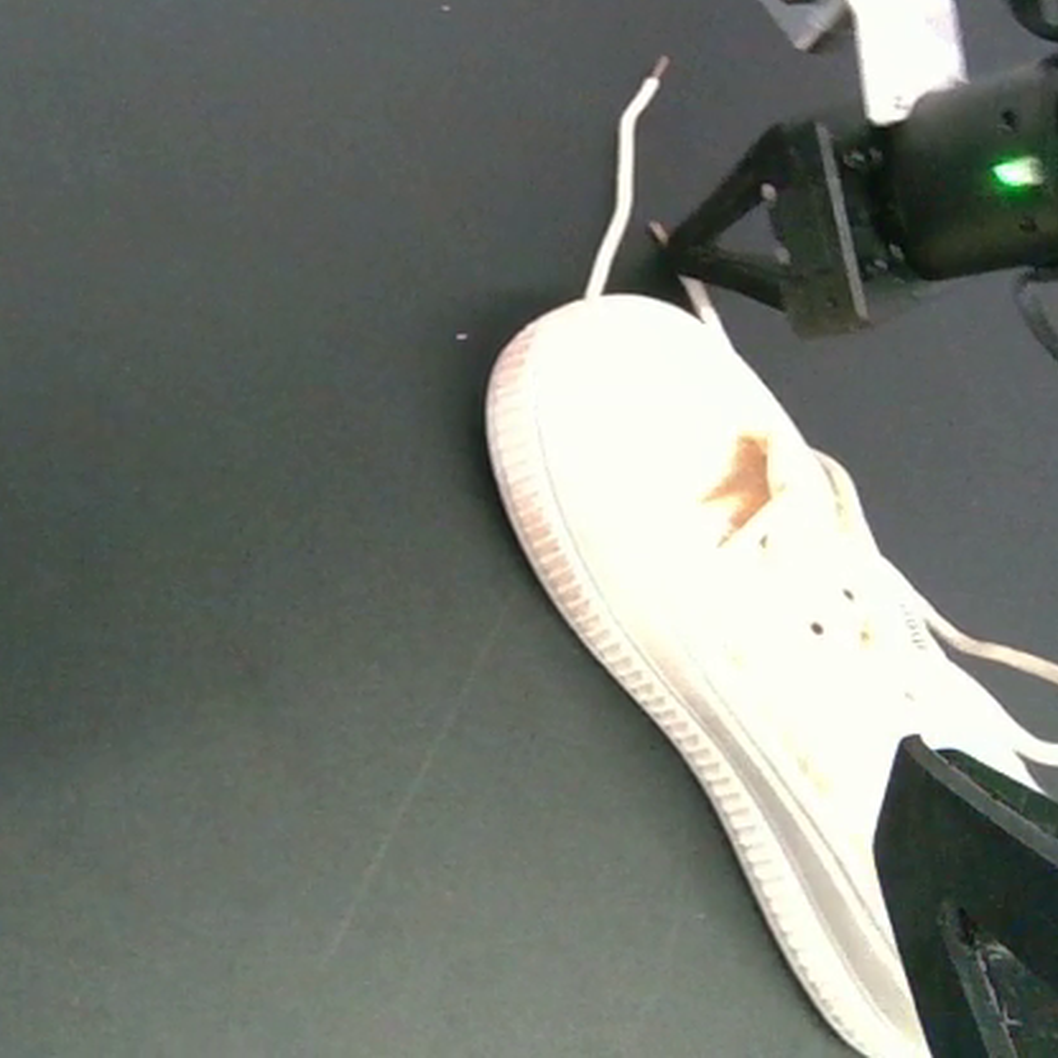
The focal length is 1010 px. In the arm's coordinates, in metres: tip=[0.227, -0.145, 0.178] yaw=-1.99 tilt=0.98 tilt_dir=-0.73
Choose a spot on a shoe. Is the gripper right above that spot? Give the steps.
Shoe: pixel (702, 546)
Spot straight below the gripper: (130, 891)
Gap right in the image: about 0.137 m
Gap up in the image: about 0.091 m
Image right, in the arm's axes = (cos(yaw), sin(yaw)) = (cos(-1.99), sin(-1.99)) = (-0.407, -0.913)
Image up, in the arm's axes = (-sin(yaw), cos(yaw)) = (0.913, -0.407)
Move = gap right * image right + gap up * image up = 0.137 * (-0.407, -0.913) + 0.091 * (0.913, -0.407) = (0.027, -0.162) m
Target = tip + move = (0.227, -0.145) + (0.027, -0.162) = (0.254, -0.307) m
Distance to move = sqrt(0.027^2 + (-0.162)^2) = 0.164 m
Lined up (within 0.02 m)? 0.164 >= 0.02, so no
